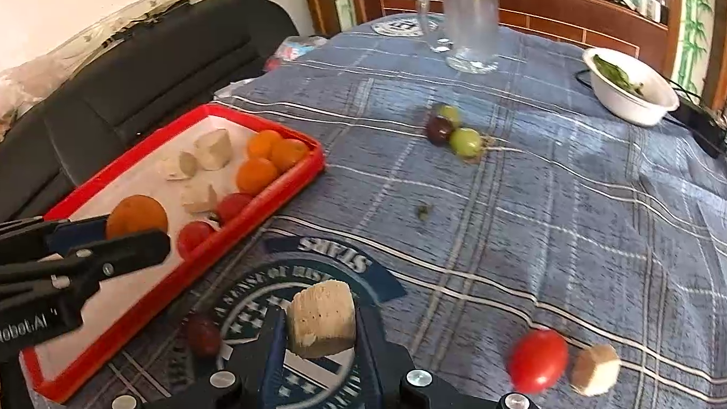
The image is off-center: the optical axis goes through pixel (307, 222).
Give me the signed offset of the pale beige fruit chunk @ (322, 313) from the camera along each of the axes x right, y down, z forward, in centimeters.
[0.2, 2.8, 11.2]

